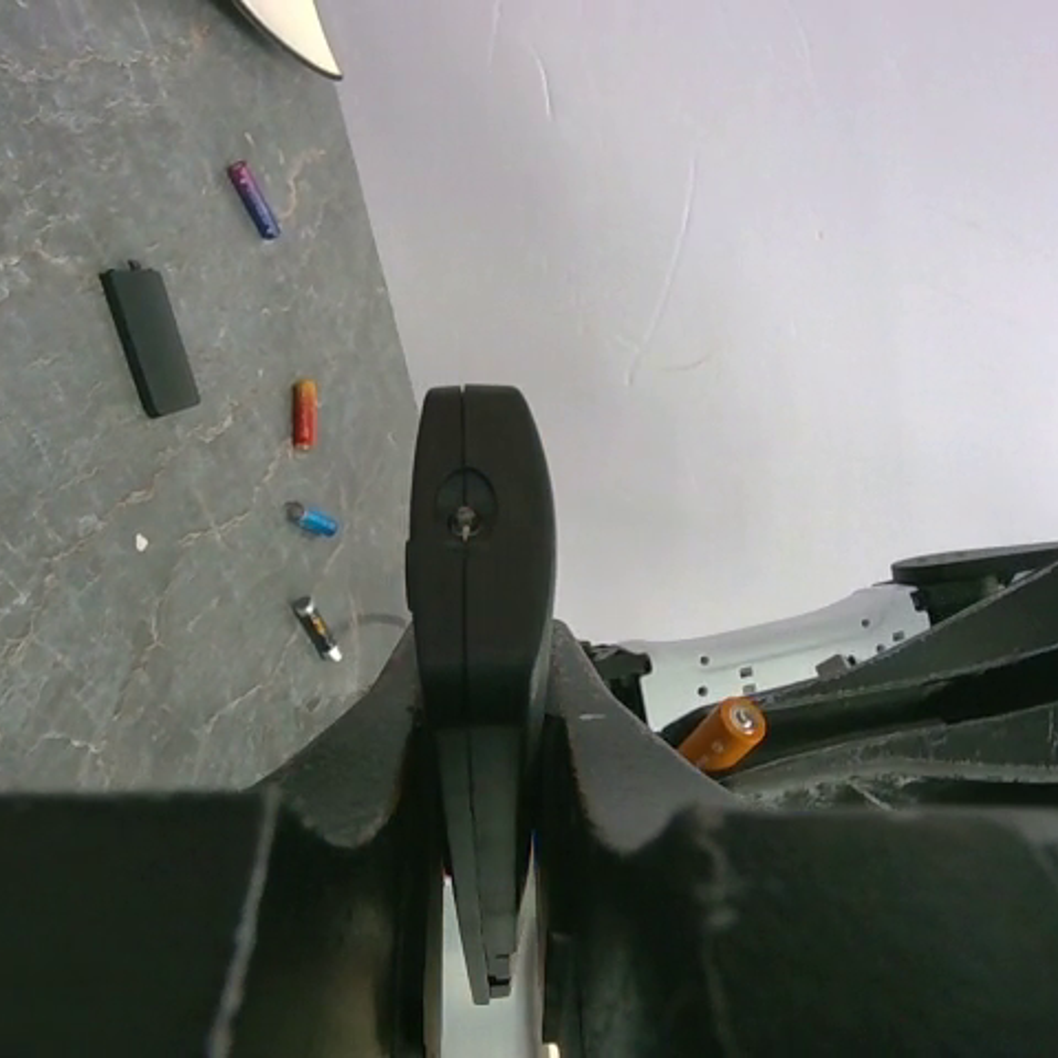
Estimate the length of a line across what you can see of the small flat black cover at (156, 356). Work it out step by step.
Physical size: about 5.8 cm
Opposite edges: (126, 264), (175, 411)
Size in pixels = sqrt((175 - 126)^2 + (411 - 264)^2) = 155 px
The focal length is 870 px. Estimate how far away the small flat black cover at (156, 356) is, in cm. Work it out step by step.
Depth = focal length * physical size / size in pixels = 870 * 5.8 / 155 = 32.6 cm
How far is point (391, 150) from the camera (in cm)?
73.0
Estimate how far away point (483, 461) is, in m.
0.082
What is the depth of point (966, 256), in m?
0.729
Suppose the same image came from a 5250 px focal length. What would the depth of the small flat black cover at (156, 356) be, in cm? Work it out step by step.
Depth = focal length * physical size / size in pixels = 5250 * 5.8 / 155 = 196.5 cm
